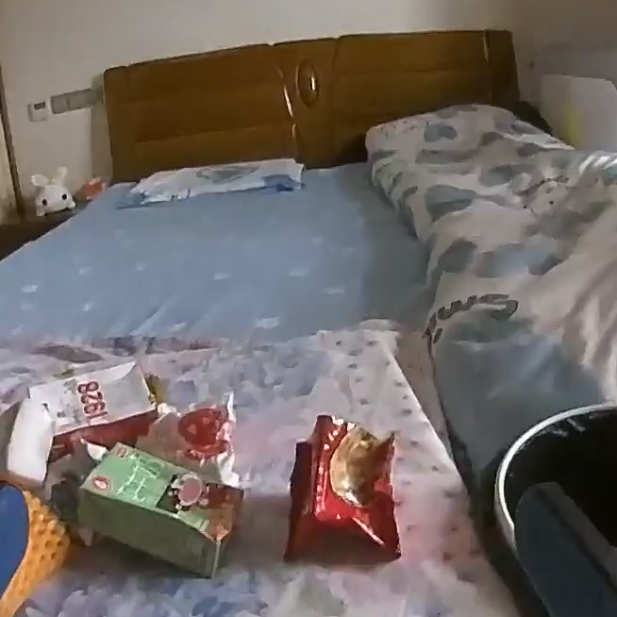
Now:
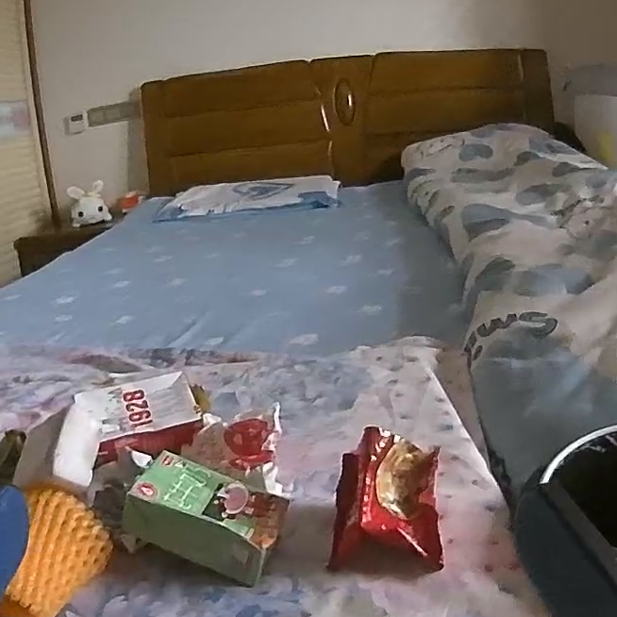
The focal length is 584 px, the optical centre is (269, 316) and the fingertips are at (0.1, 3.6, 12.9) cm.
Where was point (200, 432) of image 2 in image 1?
[155, 423]
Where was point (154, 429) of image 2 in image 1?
[108, 421]
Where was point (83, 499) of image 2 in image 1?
[38, 493]
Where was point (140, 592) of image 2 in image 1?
[98, 586]
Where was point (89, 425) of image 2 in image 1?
[42, 419]
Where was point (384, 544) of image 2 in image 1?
[340, 533]
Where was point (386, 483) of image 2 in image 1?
[340, 471]
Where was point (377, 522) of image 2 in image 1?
[332, 511]
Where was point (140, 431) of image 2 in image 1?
[94, 423]
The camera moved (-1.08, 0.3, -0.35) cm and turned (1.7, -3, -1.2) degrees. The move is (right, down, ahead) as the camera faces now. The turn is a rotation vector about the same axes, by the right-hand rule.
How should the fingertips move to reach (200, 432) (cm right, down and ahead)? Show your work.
In image 1: (155, 423)
Lens distortion: too large to triangulate
Depth: about 38.4 cm
Right of the camera: about -4.6 cm
Down from the camera: about 7.8 cm
From the fingertips = (right, down, depth) - fingertips = (-4.6, 7.8, 38.4) - (0.1, 3.6, 12.9) = (-4.7, 4.2, 25.5) cm
If I closed now, would that point be between the fingertips? no
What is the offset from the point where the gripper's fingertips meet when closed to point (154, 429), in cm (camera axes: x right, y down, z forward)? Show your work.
In image 1: (108, 421)
Lens distortion: too large to triangulate
Depth: about 38.1 cm
Right of the camera: about -7.7 cm
Down from the camera: about 7.6 cm
From the fingertips = (right, down, depth) - fingertips = (-7.7, 7.6, 38.1) - (0.1, 3.6, 12.9) = (-7.8, 4.0, 25.2) cm
If I closed now, would that point be between the fingertips? no
